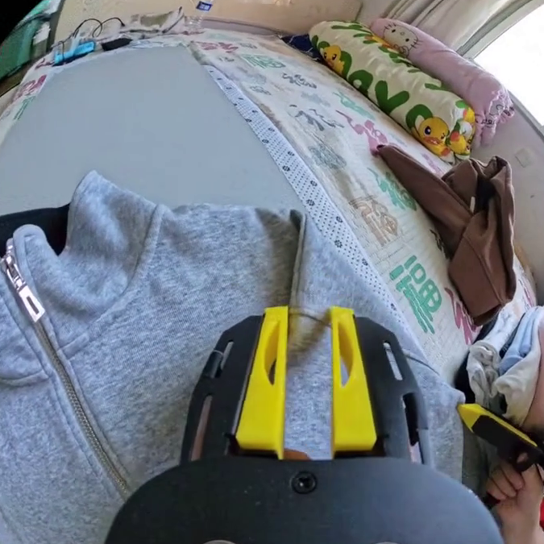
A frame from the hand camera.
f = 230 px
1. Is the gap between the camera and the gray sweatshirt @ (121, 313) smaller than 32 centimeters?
Yes.
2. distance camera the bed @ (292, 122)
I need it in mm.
378
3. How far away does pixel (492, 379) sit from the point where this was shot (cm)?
18.1
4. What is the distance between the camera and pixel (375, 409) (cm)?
5.9
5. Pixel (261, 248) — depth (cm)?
20.3
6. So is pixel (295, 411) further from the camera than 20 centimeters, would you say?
No.
